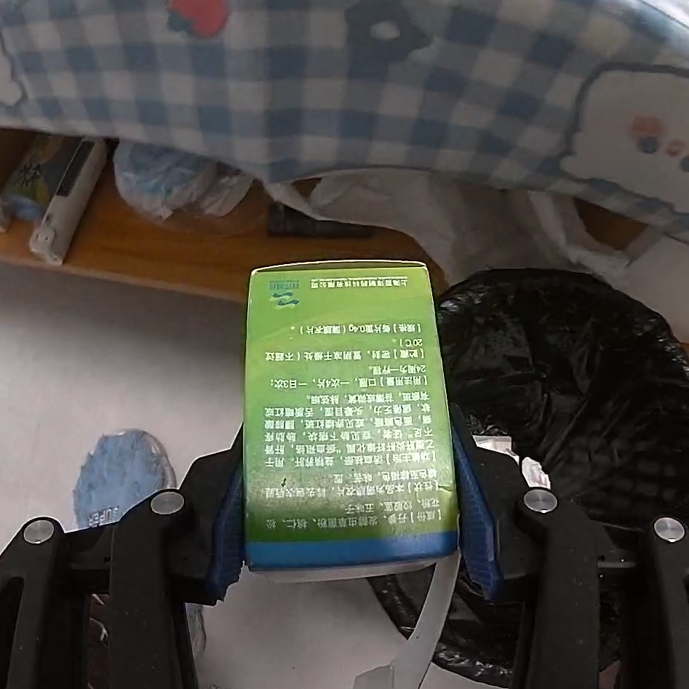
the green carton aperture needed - 0.046 metres
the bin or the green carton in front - the green carton
